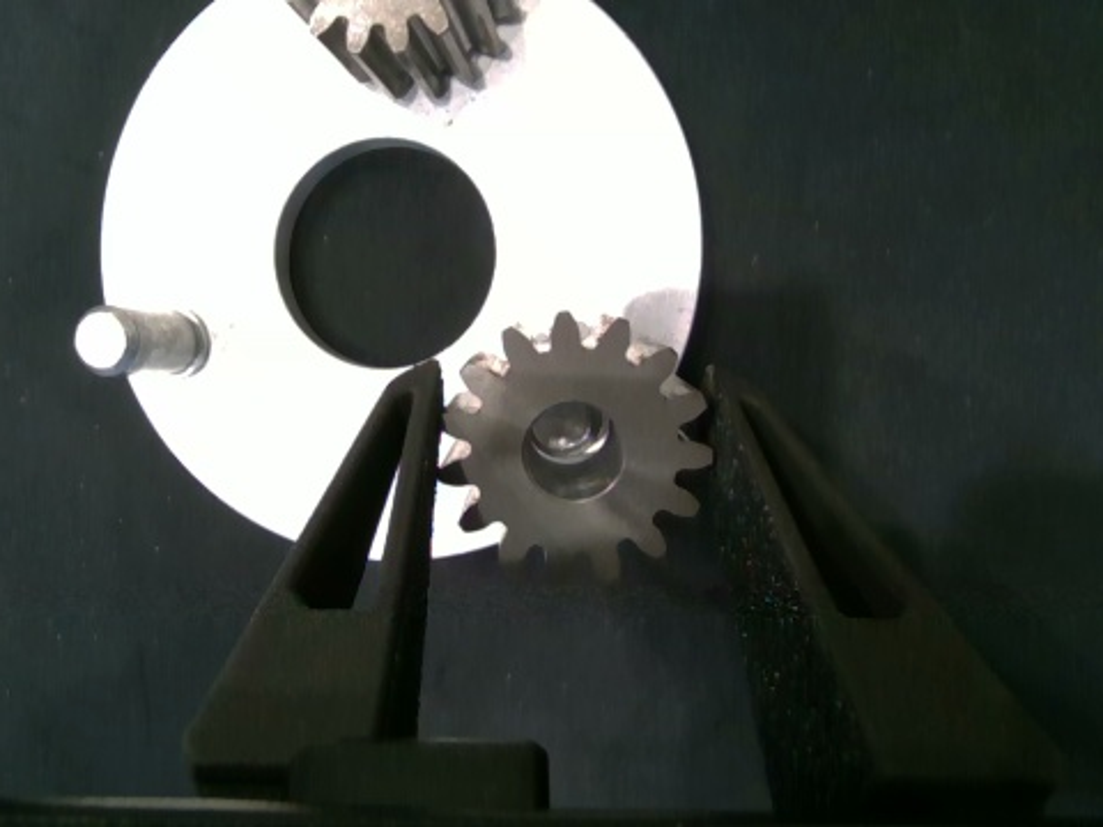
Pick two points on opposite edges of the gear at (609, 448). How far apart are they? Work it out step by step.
Physical size ≈ 4.0 cm
Endpoints: (447, 422), (706, 464)
Apparent size = √((706 - 447)² + (464 - 422)²) = 262 px
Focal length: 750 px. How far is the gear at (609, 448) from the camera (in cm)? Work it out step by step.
Distance = focal length × physical size / apparent size = 750 × 4.0 / 262 = 11.5 cm
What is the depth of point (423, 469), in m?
0.097
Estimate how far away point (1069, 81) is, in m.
0.151
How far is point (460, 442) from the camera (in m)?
0.117
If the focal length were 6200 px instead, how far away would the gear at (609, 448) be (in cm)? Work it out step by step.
Distance = focal length × physical size / apparent size = 6200 × 4.0 / 262 = 94.7 cm
